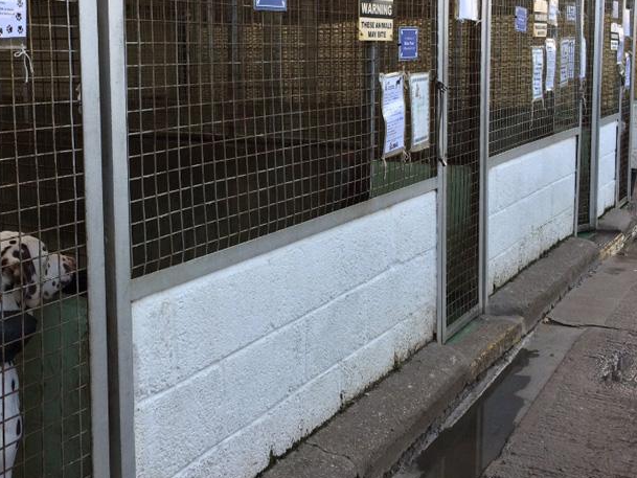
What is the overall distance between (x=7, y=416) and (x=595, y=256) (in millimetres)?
7362

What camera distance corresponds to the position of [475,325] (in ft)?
21.8

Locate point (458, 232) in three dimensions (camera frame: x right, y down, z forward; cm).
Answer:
(93, -4, 651)

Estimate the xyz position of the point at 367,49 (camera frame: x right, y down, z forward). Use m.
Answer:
(0.25, -0.99, 5.05)

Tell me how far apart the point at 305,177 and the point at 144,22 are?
52.0 inches

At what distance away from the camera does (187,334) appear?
3.54 meters

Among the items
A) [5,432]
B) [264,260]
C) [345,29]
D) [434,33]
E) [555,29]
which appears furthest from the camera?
[555,29]

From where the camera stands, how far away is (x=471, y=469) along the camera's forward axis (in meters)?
4.87

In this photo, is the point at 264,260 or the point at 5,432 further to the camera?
the point at 264,260

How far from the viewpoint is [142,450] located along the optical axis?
3346 mm

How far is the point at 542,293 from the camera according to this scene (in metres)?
7.56

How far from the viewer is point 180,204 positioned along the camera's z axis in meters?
3.50

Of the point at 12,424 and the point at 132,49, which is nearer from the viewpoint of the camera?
the point at 12,424

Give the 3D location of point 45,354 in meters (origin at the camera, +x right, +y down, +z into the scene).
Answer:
(-0.89, 0.37, 3.07)

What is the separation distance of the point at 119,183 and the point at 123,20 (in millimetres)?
531

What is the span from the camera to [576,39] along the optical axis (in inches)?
369

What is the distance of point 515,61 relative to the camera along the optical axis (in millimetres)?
7551

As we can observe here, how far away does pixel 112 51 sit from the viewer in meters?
3.05

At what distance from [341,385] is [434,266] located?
1.40 metres

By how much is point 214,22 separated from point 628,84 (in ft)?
29.9

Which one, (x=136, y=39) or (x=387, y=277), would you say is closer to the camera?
(x=136, y=39)

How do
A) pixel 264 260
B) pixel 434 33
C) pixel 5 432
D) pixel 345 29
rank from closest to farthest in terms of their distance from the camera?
pixel 5 432
pixel 264 260
pixel 345 29
pixel 434 33

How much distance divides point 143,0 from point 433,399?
283cm
